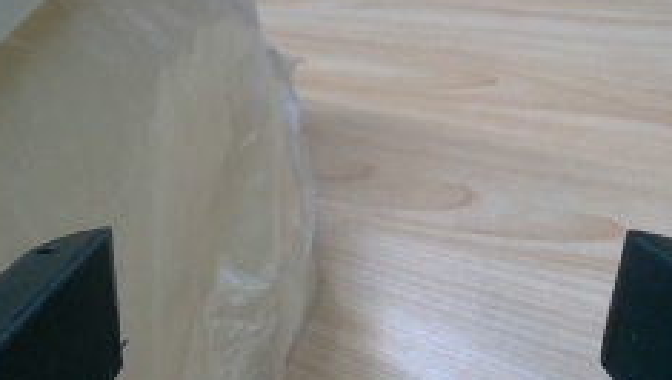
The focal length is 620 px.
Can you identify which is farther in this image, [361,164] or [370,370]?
[361,164]

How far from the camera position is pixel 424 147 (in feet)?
0.825

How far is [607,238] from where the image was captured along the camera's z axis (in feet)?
0.656

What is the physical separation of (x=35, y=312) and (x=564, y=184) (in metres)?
0.190

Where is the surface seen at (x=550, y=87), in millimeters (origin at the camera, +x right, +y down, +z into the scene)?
(85, -40, 256)

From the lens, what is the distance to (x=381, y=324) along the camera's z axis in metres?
0.198

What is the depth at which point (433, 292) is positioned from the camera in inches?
7.96

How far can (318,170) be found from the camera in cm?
25.9

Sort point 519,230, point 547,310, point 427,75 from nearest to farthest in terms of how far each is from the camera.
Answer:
point 547,310
point 519,230
point 427,75

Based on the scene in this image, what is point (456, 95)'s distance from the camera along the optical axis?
0.878 ft

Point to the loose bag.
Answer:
(181, 252)

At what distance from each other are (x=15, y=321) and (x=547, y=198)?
0.611ft

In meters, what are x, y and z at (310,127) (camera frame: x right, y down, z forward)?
(-0.012, -0.028, 0.280)

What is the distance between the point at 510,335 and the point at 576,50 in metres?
0.140

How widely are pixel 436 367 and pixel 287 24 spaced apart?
226 mm

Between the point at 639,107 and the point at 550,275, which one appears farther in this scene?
the point at 639,107

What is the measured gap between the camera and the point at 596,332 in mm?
179

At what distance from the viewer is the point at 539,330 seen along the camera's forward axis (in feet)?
0.602
